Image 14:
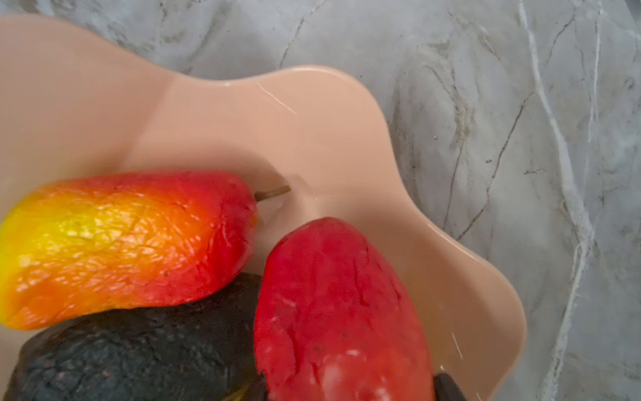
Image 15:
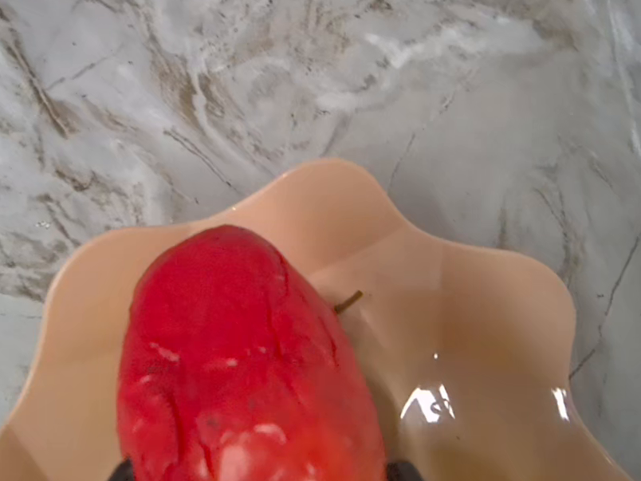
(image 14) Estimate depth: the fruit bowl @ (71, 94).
about 0.123 metres
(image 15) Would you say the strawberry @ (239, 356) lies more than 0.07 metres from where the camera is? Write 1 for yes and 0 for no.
1
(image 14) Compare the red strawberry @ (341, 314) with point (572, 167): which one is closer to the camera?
the red strawberry @ (341, 314)
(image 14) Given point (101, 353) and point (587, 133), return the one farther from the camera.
point (587, 133)
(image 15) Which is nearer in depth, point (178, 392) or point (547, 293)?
point (178, 392)
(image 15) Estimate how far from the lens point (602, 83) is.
about 0.325 metres
